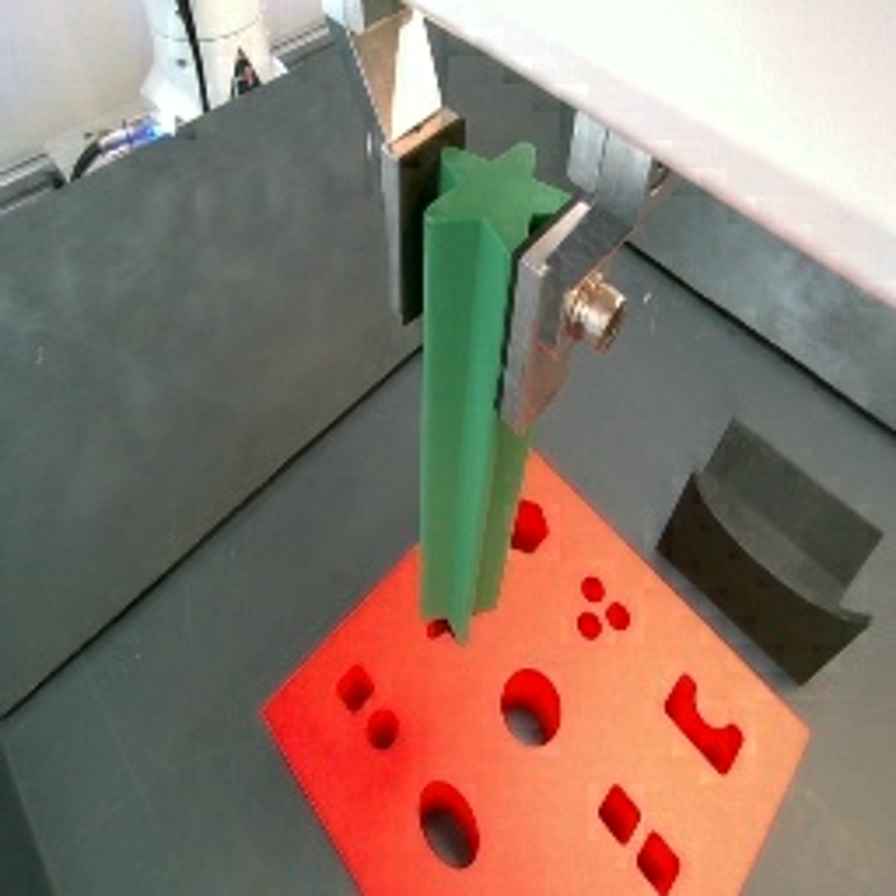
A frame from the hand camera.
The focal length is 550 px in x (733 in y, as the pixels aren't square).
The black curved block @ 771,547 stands 6 centimeters high.
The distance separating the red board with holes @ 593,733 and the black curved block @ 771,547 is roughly 21 centimeters.
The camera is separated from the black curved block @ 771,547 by 43 centimeters.
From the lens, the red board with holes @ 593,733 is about 32 centimeters away.
